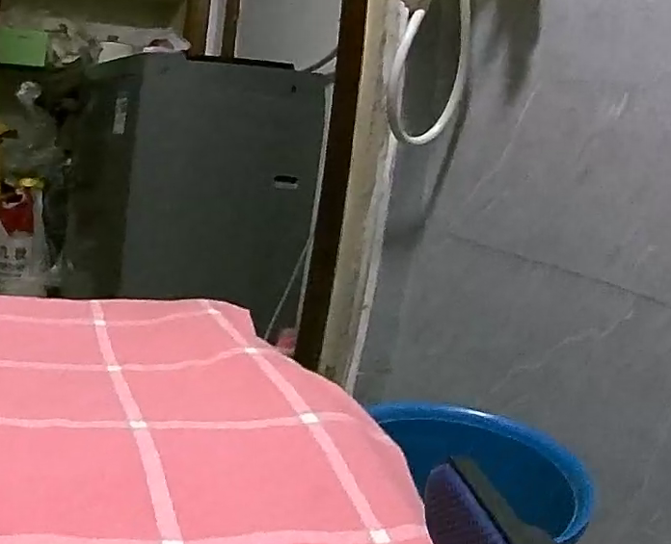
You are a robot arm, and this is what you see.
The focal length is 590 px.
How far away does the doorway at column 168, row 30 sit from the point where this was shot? 204.3 centimeters
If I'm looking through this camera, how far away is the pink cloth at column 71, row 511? 22.3 centimeters
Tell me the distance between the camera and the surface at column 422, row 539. 28.3 centimeters
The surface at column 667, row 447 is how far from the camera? 71.5 centimeters
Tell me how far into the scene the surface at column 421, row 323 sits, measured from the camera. 116.1 centimeters
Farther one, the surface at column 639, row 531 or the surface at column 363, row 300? the surface at column 363, row 300
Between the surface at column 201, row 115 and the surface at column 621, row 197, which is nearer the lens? the surface at column 621, row 197
